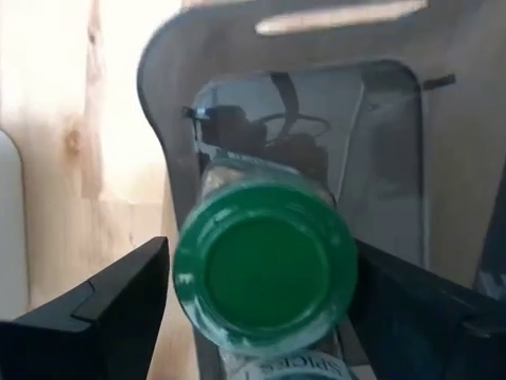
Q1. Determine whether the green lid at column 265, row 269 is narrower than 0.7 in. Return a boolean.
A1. false

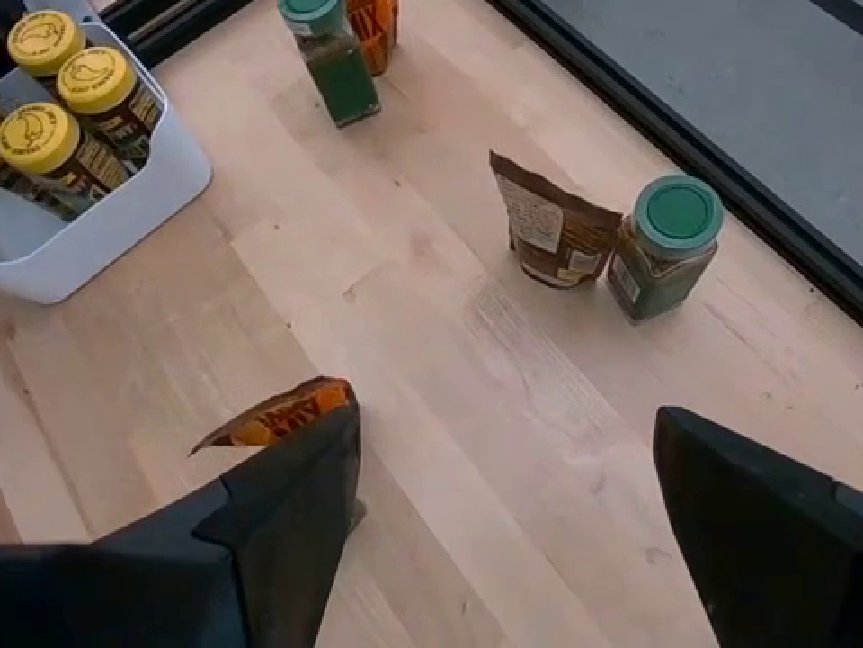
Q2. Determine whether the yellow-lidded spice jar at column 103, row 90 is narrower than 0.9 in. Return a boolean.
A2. false

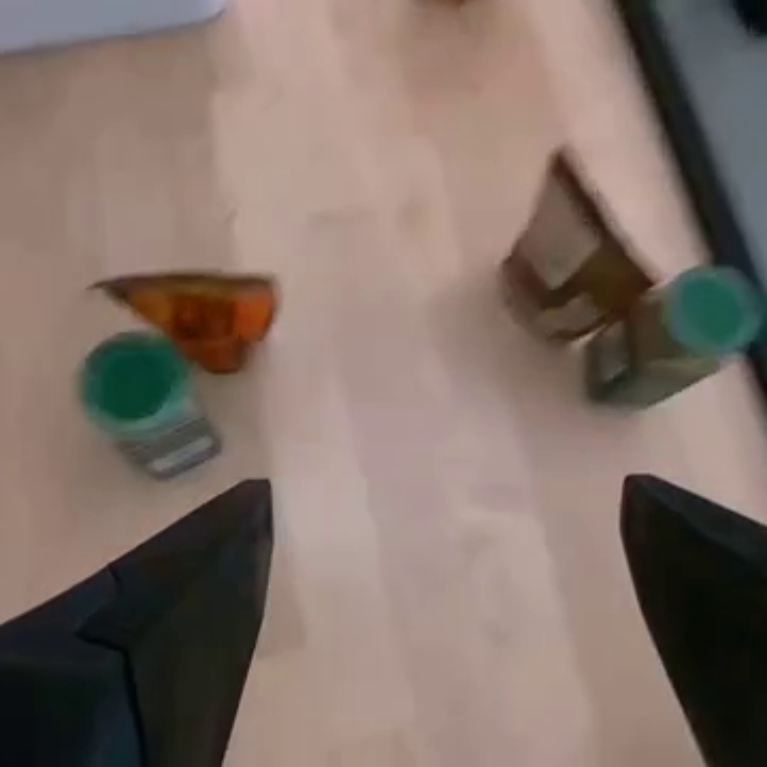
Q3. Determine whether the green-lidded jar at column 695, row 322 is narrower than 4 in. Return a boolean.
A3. true

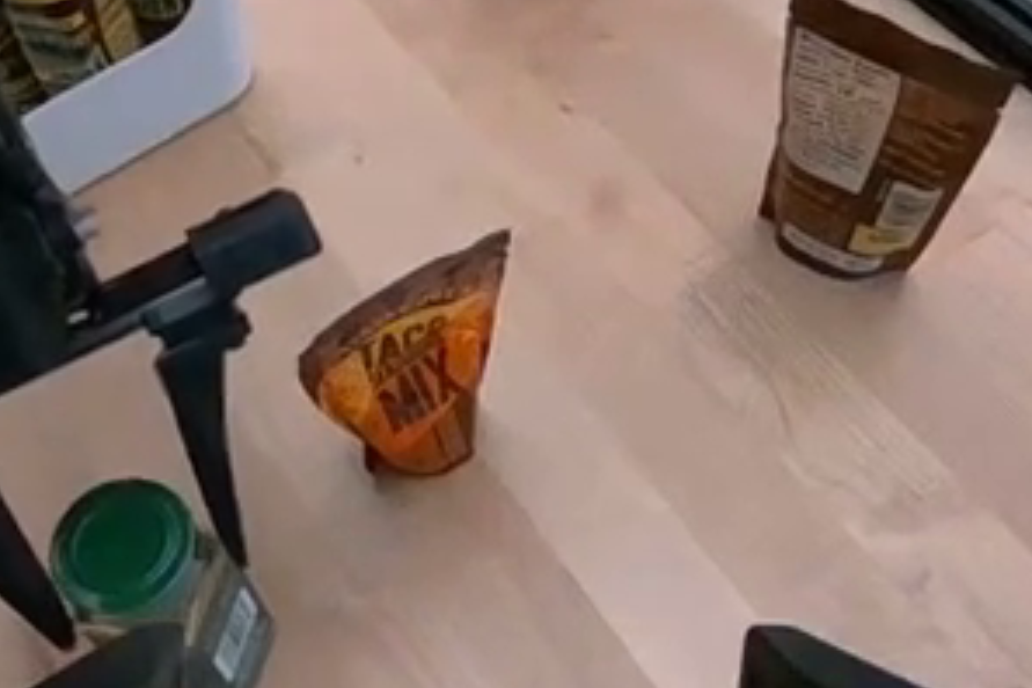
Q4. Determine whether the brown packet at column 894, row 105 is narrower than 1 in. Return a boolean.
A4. false

